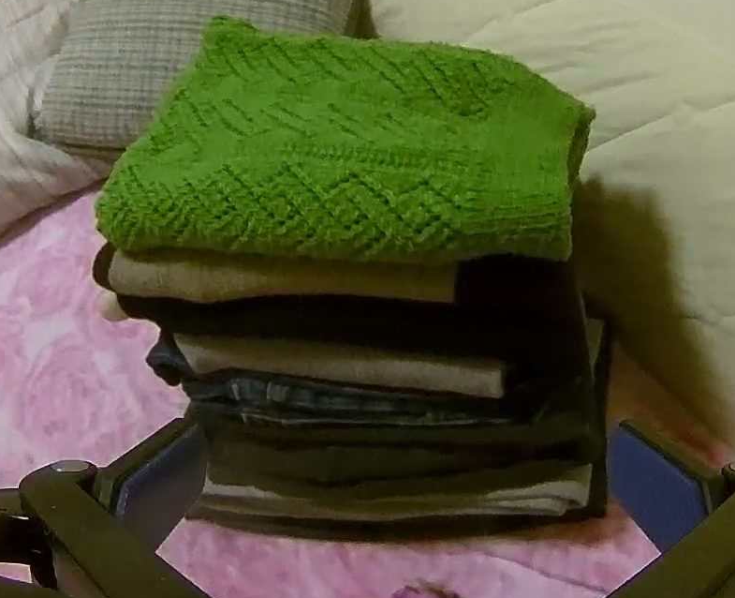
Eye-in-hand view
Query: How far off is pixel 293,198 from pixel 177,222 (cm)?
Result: 7.3
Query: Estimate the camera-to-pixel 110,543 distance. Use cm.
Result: 7.4
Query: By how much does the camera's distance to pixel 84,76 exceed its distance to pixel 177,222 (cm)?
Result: 43.4
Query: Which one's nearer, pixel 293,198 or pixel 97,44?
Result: pixel 293,198
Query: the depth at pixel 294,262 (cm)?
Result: 41.6
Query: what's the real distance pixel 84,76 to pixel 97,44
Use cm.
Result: 4.5
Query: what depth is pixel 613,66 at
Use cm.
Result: 53.3
